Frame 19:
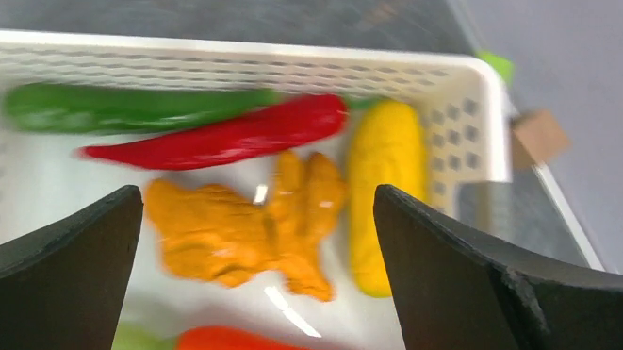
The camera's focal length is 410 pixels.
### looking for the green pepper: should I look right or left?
left

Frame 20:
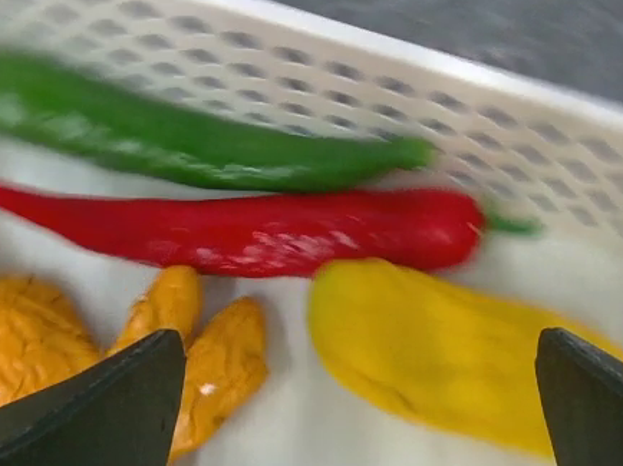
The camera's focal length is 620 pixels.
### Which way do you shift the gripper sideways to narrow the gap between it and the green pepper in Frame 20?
left

